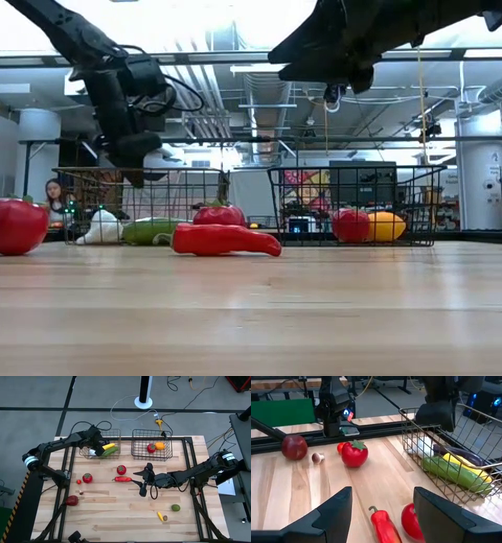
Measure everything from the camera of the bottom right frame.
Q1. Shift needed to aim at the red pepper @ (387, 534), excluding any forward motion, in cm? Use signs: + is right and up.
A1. (1.5, -13.9)

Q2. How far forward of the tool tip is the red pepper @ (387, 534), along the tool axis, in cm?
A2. 11.8

